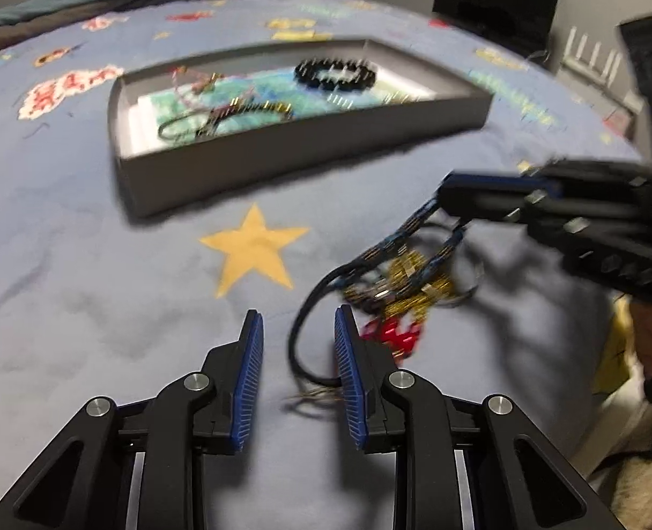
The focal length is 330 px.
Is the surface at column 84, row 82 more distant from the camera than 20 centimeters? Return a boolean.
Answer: True
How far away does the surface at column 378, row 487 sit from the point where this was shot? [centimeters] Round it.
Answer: 10 centimeters.
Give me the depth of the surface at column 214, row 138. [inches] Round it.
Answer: 6 inches.
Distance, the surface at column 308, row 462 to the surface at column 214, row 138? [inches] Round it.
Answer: 6 inches.
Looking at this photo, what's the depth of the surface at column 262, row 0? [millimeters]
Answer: 772 millimeters.
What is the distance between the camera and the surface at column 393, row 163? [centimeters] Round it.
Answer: 20 centimeters.
